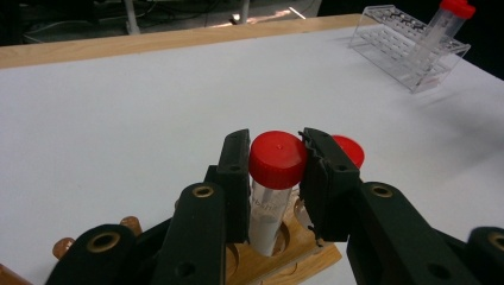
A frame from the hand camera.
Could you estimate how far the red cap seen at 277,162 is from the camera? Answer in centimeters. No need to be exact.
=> 8 centimeters
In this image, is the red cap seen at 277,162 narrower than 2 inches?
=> yes
